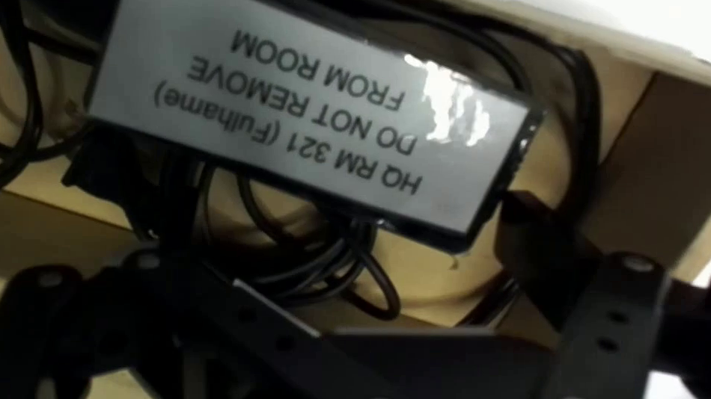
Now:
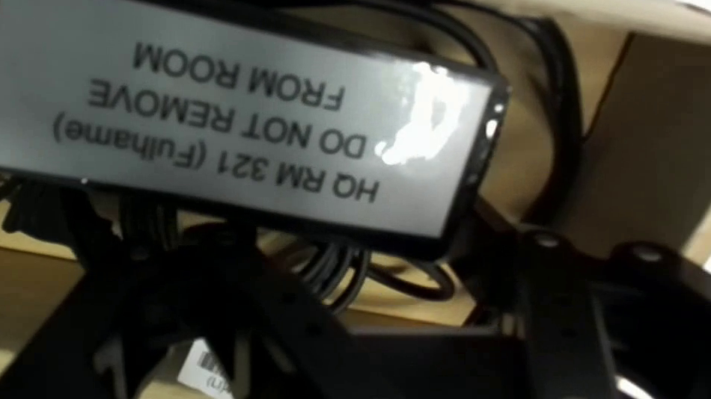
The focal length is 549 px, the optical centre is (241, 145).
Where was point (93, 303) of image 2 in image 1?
on the gripper
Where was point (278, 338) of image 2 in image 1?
on the gripper
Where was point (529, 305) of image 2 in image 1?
on the gripper
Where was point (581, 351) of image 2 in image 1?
on the gripper
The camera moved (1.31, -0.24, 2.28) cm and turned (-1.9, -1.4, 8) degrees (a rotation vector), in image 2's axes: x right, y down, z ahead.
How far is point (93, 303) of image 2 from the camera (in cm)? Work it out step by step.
In image 1: it moves with the camera, so can't triangulate
Estimated depth ≈ 10.0 cm
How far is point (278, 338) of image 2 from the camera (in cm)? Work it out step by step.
In image 1: it moves with the camera, so can't triangulate
Estimated depth ≈ 8.6 cm
